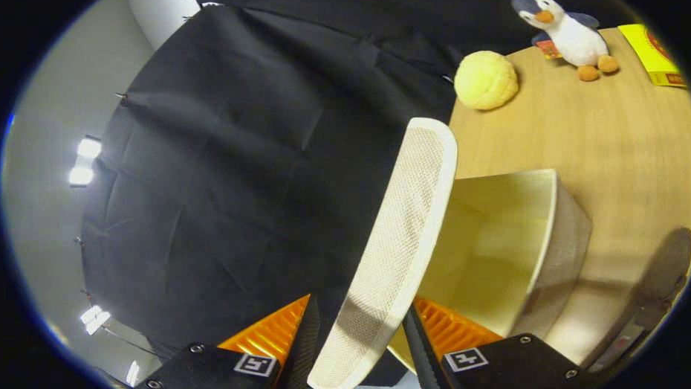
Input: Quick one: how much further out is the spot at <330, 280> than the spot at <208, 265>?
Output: Approximately 13.7 centimetres.
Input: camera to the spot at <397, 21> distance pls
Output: Approximately 66.0 centimetres.
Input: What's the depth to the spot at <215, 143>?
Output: Approximately 78.1 centimetres.
